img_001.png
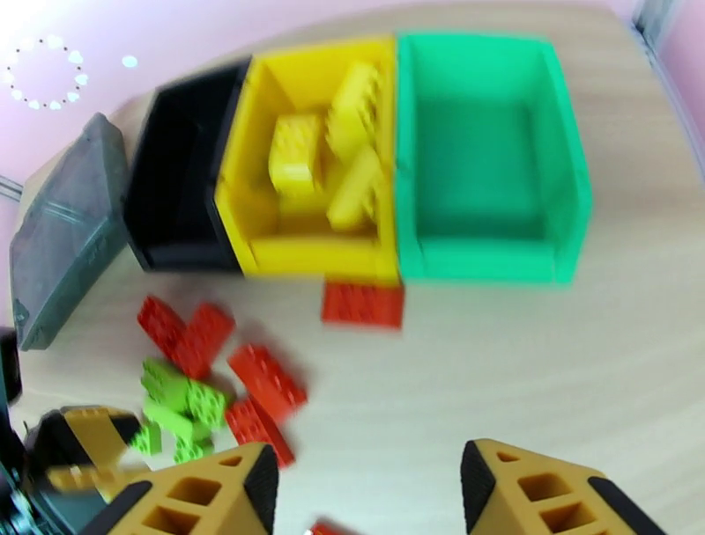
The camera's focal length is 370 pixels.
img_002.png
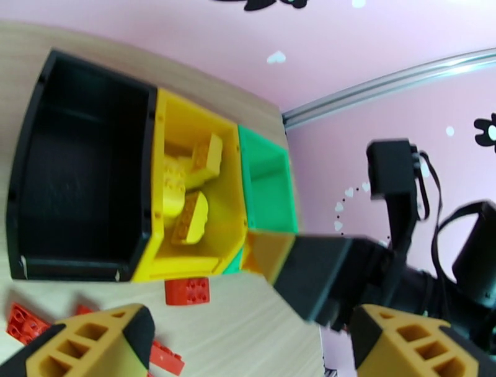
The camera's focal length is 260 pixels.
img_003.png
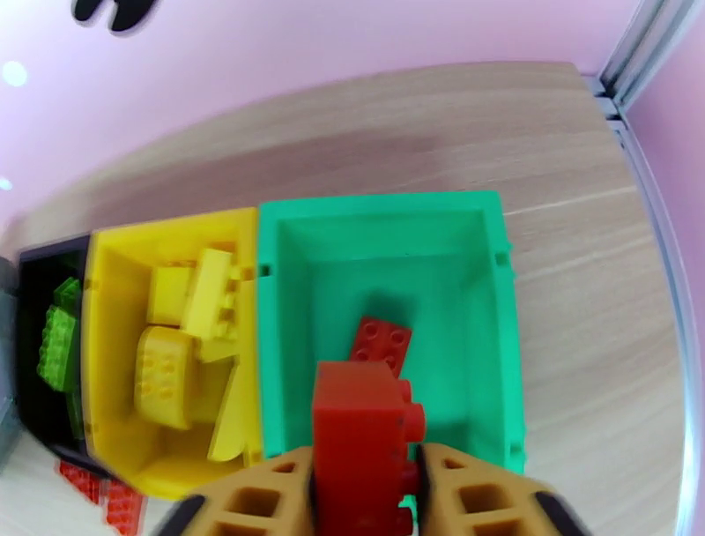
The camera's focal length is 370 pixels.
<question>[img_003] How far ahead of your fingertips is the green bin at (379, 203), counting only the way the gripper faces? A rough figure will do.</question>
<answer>approximately 11 cm</answer>
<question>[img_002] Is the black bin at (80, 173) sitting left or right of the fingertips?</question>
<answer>left</answer>
